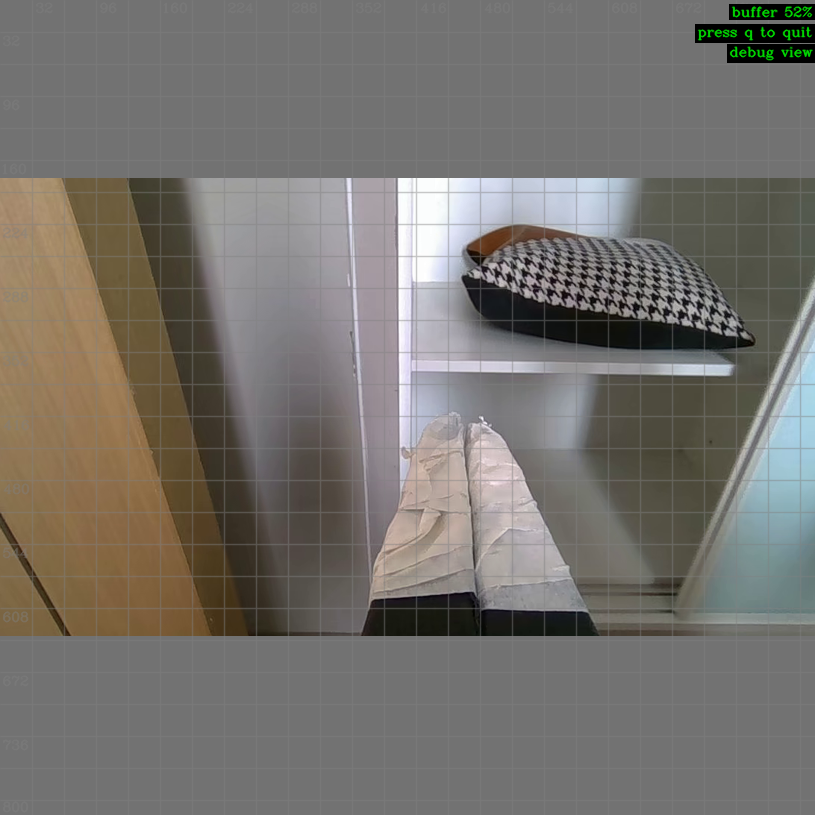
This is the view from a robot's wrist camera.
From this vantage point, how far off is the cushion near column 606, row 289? 70.5 cm, roughly.
